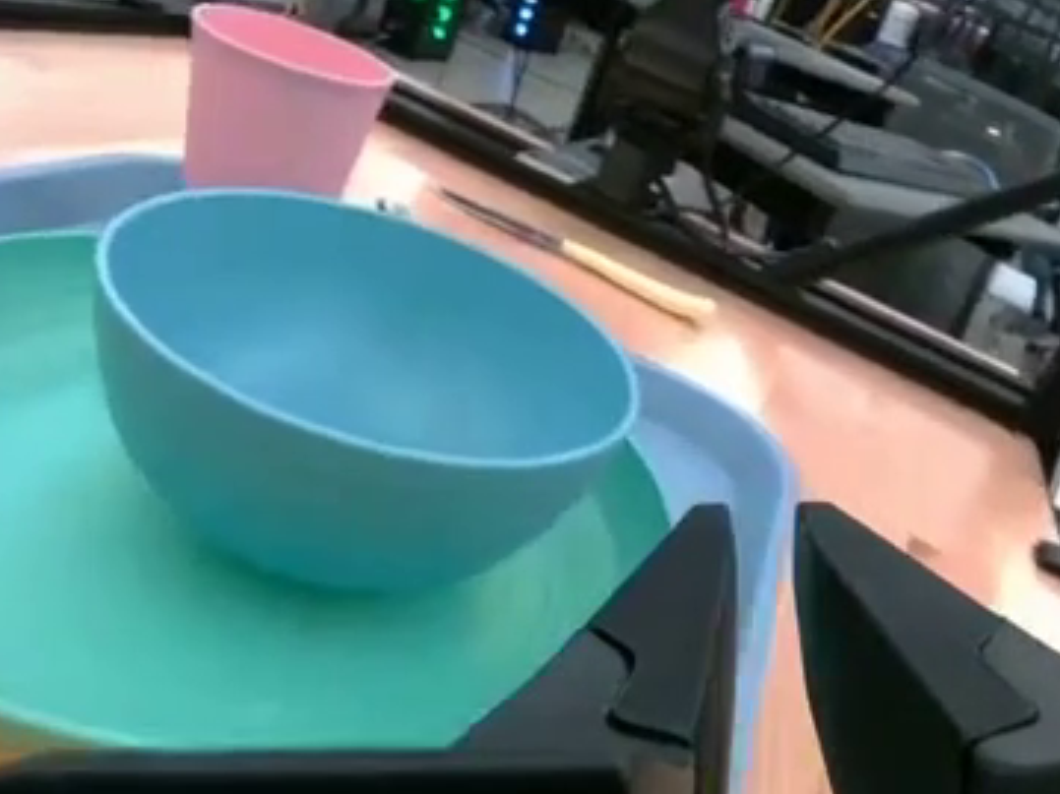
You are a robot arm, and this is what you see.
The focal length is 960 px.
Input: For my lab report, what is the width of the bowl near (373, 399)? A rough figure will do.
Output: 12 cm
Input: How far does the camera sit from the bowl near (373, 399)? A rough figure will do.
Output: 32 cm
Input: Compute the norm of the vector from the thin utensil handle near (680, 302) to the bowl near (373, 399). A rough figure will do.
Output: 32 cm
